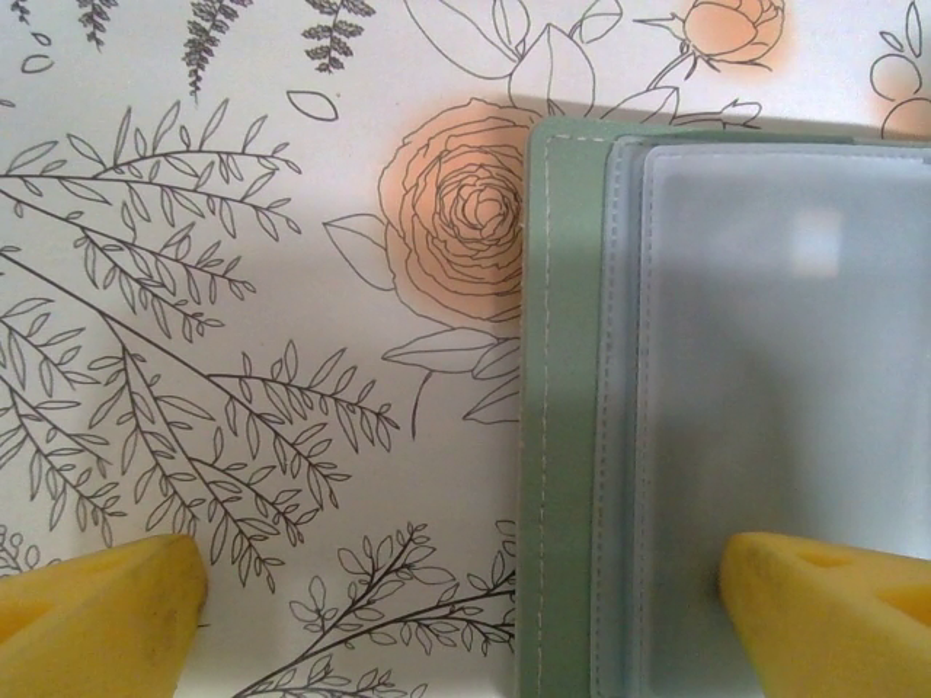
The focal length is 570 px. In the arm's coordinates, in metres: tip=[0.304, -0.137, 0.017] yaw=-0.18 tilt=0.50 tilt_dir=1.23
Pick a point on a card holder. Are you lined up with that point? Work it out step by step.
Card holder: at (568, 436)
Spot straight below the gripper: (478, 548)
Error right in the picture ≈ 0.015 m
Error up in the picture ≈ 0.020 m
Picture right, in the arm's axes = (cos(yaw), sin(yaw)) = (cos(-0.18), sin(-0.18)) = (0.984, -0.179)
Picture up, in the arm's axes = (-sin(yaw), cos(yaw)) = (0.179, 0.984)
Move = error right * picture right + error up * picture up = 0.015 * (0.984, -0.179) + 0.020 * (0.179, 0.984) = (0.018, 0.017) m
Goal = tip + move = (0.304, -0.137) + (0.018, 0.017) = (0.322, -0.120) m
Distance to move = sqrt(0.018^2 + 0.017^2) = 0.025 m
Lined up (within 0.02 m)? 0.025 >= 0.02, so no
